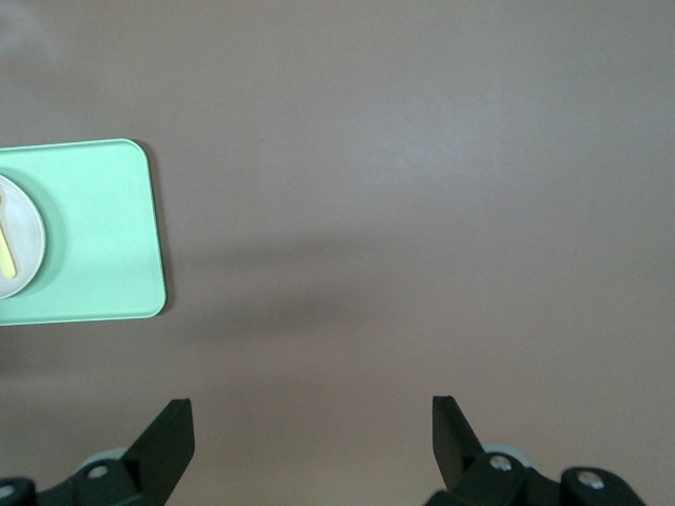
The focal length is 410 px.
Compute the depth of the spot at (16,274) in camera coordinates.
I'd say 62.1 centimetres.
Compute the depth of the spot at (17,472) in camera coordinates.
I'd say 68.7 centimetres.
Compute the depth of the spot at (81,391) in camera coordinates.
I'd say 65.5 centimetres.
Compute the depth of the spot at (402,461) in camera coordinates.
I'd say 64.4 centimetres.
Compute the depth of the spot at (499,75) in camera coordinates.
I'd say 54.4 centimetres.
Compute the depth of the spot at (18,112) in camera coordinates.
I'd say 58.7 centimetres.
